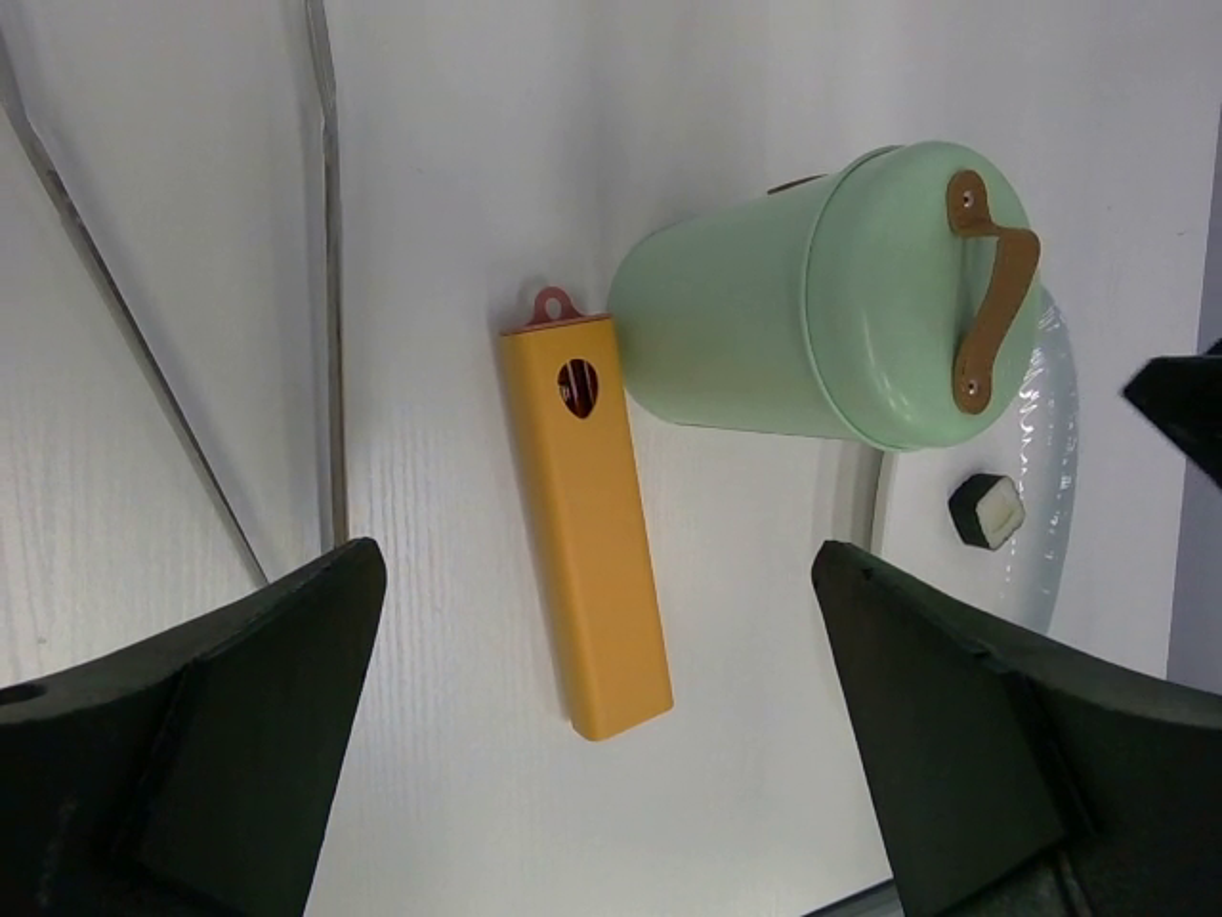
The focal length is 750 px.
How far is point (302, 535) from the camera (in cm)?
30.9
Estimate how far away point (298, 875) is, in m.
0.110
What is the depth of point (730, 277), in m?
0.290
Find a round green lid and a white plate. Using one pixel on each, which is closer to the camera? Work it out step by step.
Round green lid: at (898, 285), depth ≈ 23.9 cm
White plate: at (1012, 581), depth ≈ 53.5 cm
Comparison: 23.9 < 53.5
Closer: round green lid
